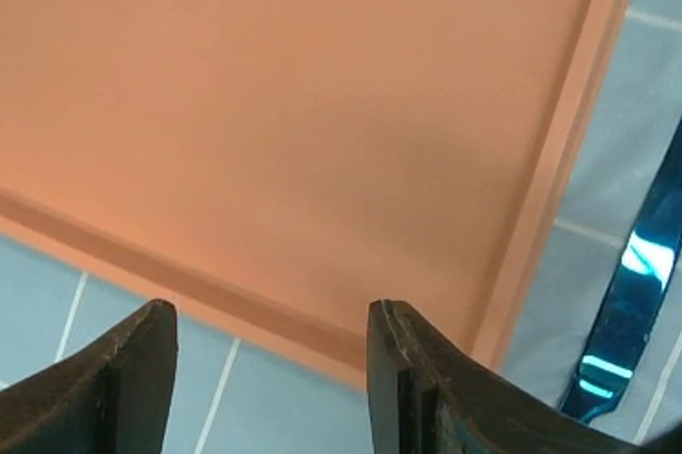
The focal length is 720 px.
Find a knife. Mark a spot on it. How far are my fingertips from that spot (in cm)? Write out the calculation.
Where the fingertips would meet: pixel (270, 312), depth ≈ 14.9 cm
Knife: pixel (639, 287), depth ≈ 26.5 cm
Ahead = object depth - fingertip depth = 26.5 - 14.9 = 11.6 cm
Right of the fingertips ≈ 13.0 cm
Down from the fingertips ≈ 0.4 cm
Straight-line distance = √(ahead² + right² + down²) = √(11.6² + 13.0² + 0.4²) = 17.4 cm
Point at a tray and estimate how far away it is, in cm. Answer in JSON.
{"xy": [258, 51], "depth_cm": 29.7}
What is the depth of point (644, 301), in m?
0.264
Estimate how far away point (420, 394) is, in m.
0.092
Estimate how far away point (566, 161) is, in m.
0.257
